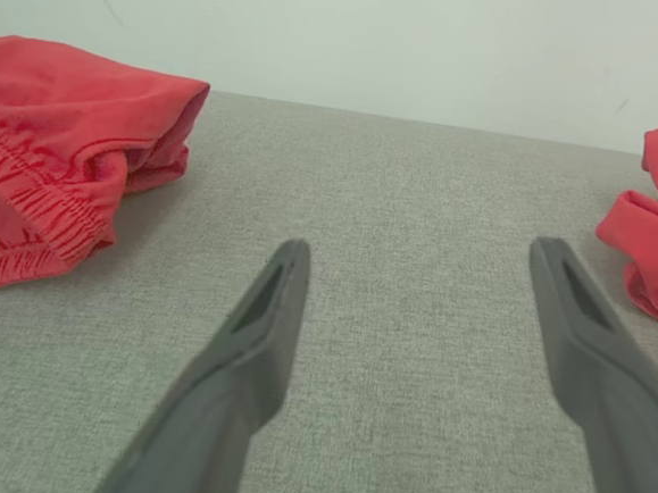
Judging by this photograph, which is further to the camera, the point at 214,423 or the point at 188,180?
the point at 188,180

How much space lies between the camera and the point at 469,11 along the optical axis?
58.4 cm

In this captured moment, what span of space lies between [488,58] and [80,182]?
1.640ft

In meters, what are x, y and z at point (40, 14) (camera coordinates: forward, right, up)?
(0.665, -0.326, 0.266)

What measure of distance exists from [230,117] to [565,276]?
15.54 inches

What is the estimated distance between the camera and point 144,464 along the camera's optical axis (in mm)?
69

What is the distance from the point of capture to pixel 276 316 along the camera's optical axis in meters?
0.091

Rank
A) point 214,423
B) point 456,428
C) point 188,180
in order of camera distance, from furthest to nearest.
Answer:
point 188,180, point 456,428, point 214,423

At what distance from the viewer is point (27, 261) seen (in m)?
0.258

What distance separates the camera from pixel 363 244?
0.299 metres

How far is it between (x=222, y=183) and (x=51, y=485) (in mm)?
194

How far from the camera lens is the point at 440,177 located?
369 mm

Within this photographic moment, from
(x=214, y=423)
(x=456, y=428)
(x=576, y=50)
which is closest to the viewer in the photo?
(x=214, y=423)

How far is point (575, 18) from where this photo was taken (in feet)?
1.864

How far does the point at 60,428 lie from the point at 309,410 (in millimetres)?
90

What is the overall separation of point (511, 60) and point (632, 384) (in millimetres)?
608

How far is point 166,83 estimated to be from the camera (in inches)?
10.75

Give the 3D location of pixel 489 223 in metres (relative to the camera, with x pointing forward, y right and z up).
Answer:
(0.320, 0.096, 0.014)

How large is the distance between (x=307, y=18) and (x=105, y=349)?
484 mm

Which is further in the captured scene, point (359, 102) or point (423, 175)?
point (359, 102)

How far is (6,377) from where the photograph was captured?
0.232 meters

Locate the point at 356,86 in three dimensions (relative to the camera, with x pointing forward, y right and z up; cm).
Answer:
(64.9, 3.3, 18.9)

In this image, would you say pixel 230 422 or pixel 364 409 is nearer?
pixel 230 422
